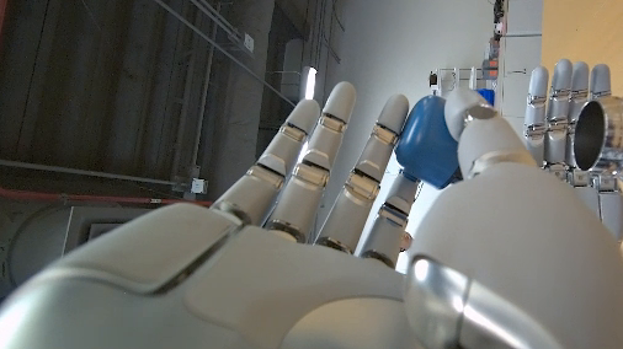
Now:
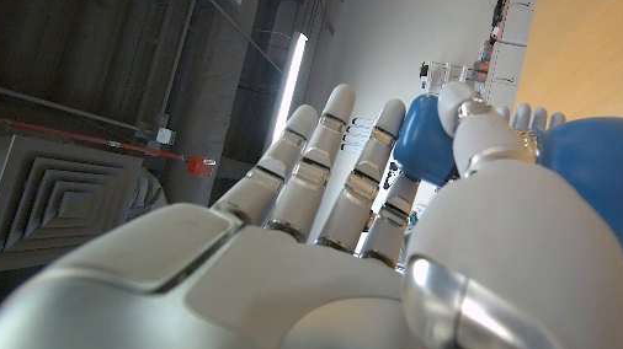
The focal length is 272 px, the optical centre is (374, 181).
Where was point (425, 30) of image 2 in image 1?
[427, 40]
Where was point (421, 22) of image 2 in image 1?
[423, 34]
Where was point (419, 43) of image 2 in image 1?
[422, 53]
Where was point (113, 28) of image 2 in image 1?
[144, 96]
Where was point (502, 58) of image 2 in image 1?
[511, 51]
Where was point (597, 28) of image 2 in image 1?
out of view
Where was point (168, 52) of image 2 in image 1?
[192, 108]
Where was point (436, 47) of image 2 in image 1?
[440, 53]
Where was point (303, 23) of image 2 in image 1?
[310, 58]
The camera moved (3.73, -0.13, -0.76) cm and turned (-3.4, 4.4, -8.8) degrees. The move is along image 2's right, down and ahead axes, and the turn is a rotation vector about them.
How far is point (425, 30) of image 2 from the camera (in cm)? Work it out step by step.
Same point in image 1: (427, 40)
Lens distortion: small, but non-square pixels can throw off triangulation
Estimated depth ≈ 353.0 cm
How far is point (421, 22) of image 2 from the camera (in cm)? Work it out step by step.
Same point in image 1: (423, 34)
Lens distortion: small, but non-square pixels can throw off triangulation
Estimated depth ≈ 353.9 cm
